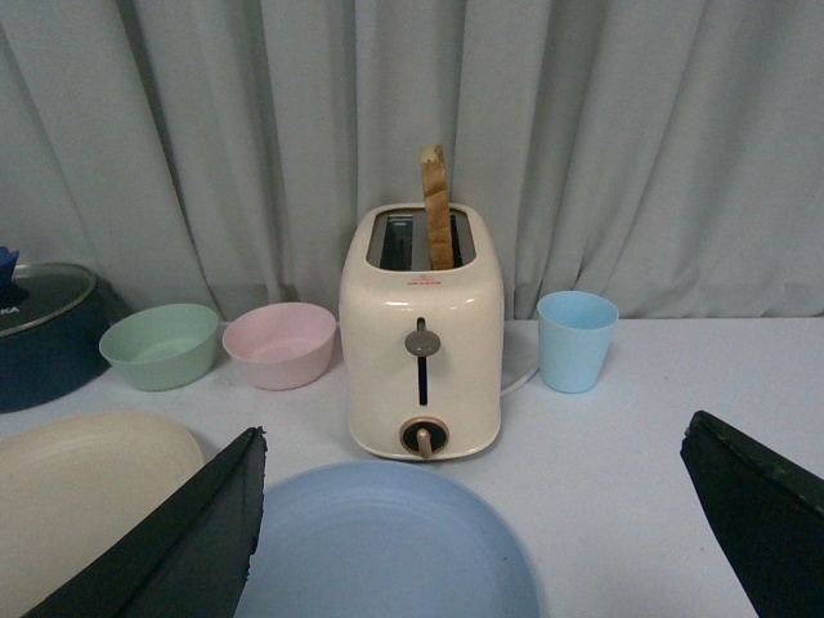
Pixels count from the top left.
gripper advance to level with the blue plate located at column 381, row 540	15.8 centimetres
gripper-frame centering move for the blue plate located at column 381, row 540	3.0 centimetres to the left, then 25.0 centimetres down
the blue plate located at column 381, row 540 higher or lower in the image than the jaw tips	lower
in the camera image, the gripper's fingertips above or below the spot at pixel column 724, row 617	above
